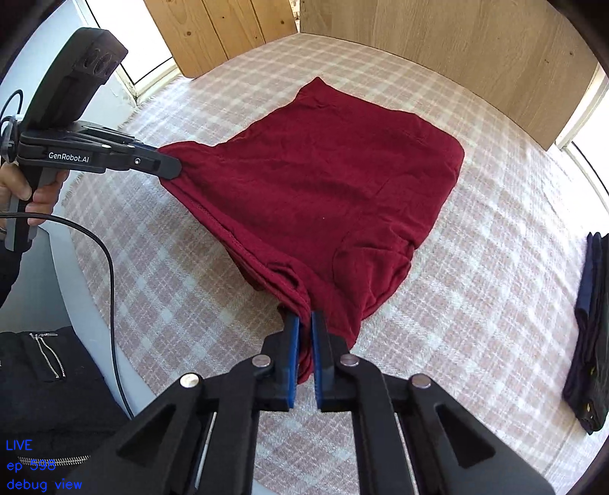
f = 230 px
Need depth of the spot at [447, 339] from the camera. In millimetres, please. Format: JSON {"estimate_mm": 170}
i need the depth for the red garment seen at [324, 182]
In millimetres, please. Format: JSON {"estimate_mm": 201}
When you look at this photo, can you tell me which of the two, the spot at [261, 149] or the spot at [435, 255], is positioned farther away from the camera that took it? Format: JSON {"estimate": "spot at [261, 149]"}
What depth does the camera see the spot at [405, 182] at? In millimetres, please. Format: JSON {"estimate_mm": 197}
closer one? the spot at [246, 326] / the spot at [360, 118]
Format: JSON {"estimate": "spot at [246, 326]"}
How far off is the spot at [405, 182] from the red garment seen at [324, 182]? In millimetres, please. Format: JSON {"estimate_mm": 77}
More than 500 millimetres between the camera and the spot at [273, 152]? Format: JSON {"estimate": false}
